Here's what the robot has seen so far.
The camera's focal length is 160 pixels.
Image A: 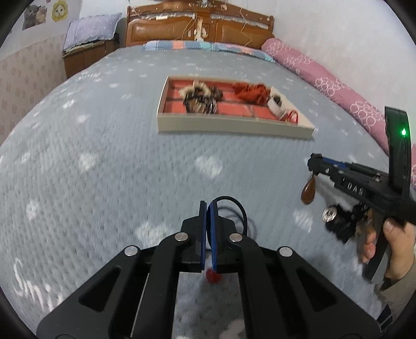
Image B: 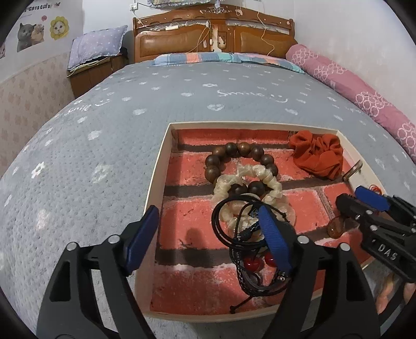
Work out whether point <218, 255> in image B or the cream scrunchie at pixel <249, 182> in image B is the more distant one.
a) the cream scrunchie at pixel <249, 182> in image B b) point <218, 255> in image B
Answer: a)
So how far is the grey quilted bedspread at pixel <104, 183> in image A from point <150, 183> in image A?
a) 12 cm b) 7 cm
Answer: b)
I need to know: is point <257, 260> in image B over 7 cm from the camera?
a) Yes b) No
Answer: a)
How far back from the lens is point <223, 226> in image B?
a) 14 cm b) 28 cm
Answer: a)
